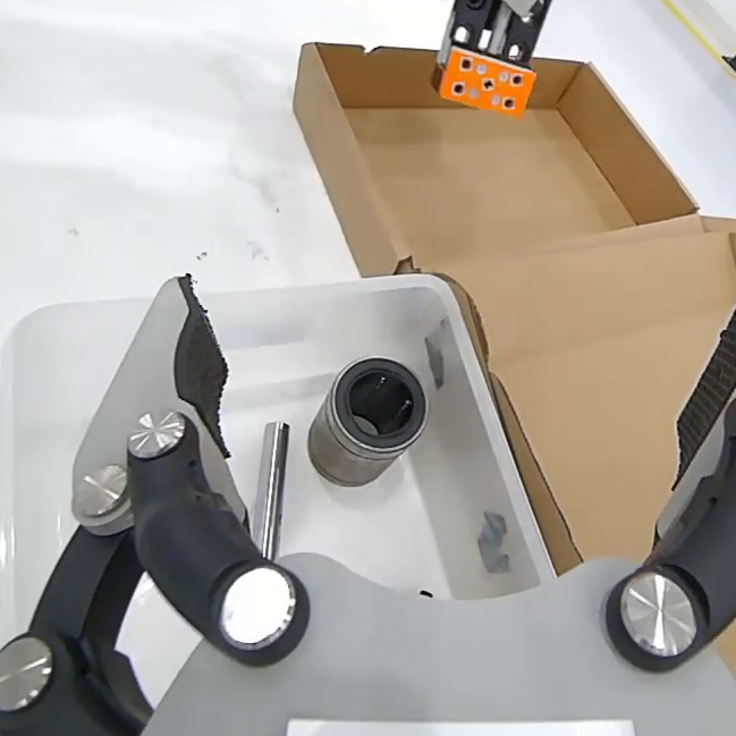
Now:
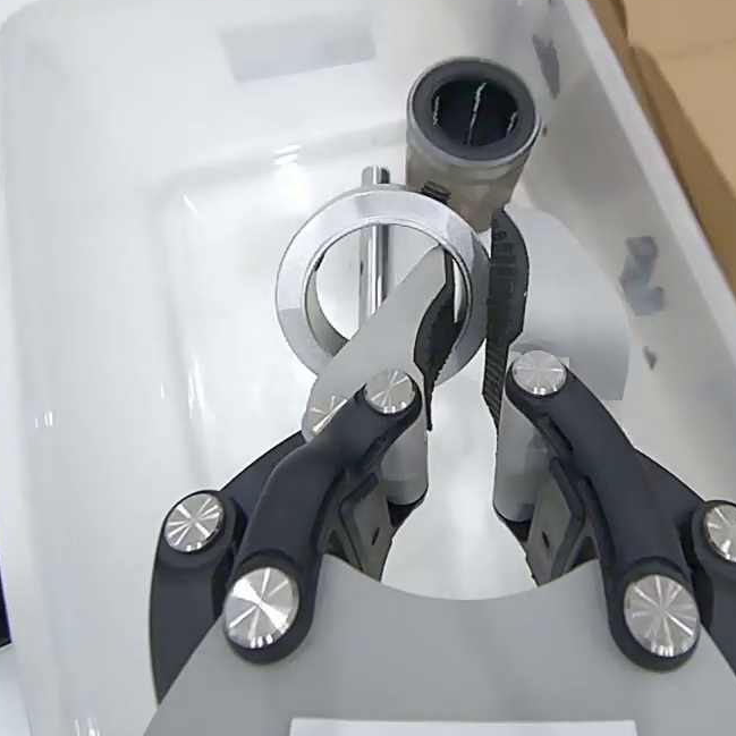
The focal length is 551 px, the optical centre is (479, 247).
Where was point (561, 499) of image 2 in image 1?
on the gripper
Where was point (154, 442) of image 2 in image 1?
hidden
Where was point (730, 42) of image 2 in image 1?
[560, 343]
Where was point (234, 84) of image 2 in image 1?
hidden
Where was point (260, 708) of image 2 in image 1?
on the gripper
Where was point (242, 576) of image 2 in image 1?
on the gripper
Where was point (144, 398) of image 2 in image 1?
hidden
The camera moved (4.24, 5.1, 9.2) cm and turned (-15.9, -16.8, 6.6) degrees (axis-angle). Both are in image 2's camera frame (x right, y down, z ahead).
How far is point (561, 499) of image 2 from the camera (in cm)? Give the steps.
Match in image 1: it moves with the camera, so can't triangulate
Estimated depth ≈ 8.2 cm
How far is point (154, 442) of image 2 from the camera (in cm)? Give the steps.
Match in image 1: hidden, so can't triangulate
Estimated depth ≈ 22.0 cm
